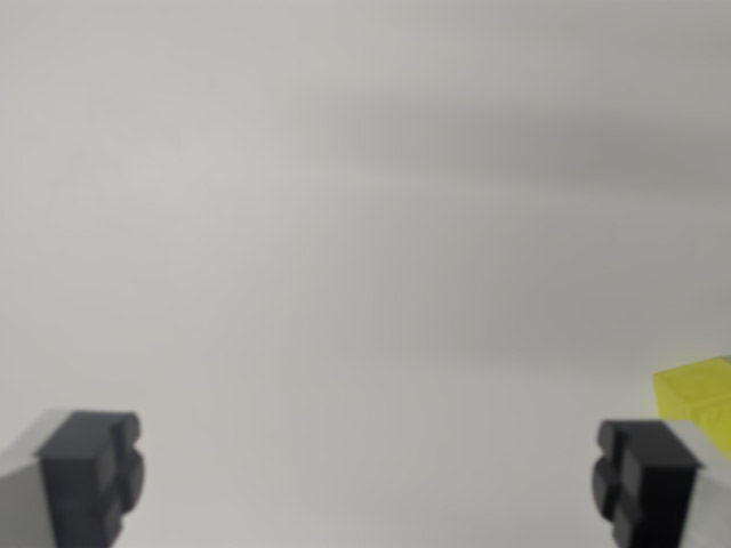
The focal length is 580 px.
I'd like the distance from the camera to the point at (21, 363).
approximately 461 mm
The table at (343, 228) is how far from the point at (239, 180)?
approximately 83 mm
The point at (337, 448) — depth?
approximately 477 mm
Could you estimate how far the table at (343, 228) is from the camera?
approximately 429 mm
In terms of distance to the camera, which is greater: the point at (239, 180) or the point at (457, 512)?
the point at (457, 512)
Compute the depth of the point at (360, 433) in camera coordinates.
approximately 473 mm
